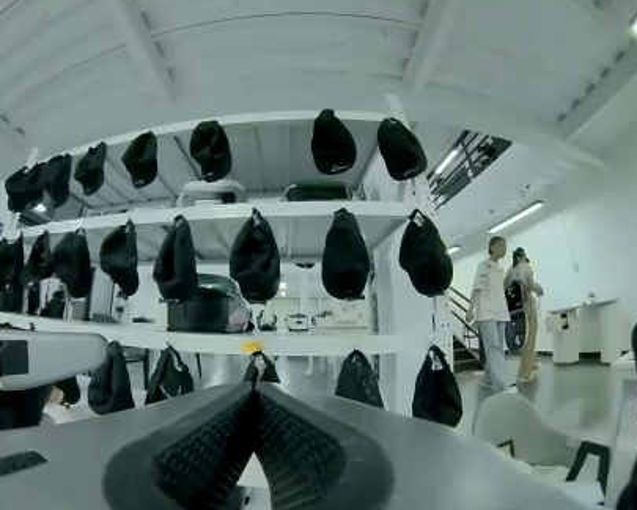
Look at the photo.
Point (294, 155) or point (180, 389), farther from camera?

point (294, 155)

Point (147, 65) or point (73, 244), farther from camera?

point (147, 65)

Point (449, 210) or point (98, 151), farther from camera?

point (449, 210)

Give an estimate of the distance between point (449, 210) and point (98, 151). [cm]

531.8

Depth reading at point (382, 210), in cm?

79.6

